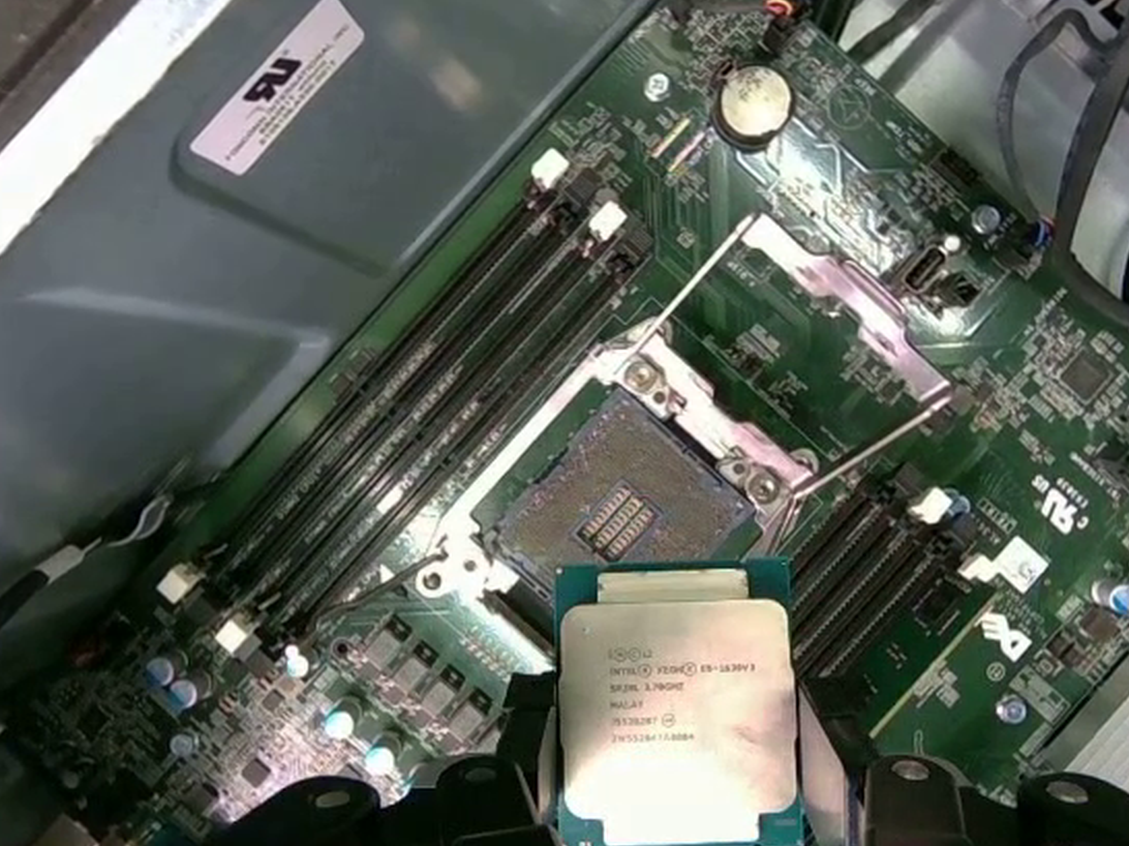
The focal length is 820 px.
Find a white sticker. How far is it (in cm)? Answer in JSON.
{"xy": [321, 44], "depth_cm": 12.1}
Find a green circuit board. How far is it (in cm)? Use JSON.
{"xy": [1065, 447], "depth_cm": 23.4}
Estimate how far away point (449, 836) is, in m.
0.09
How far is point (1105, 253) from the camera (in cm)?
24.8
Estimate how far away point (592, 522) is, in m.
0.23
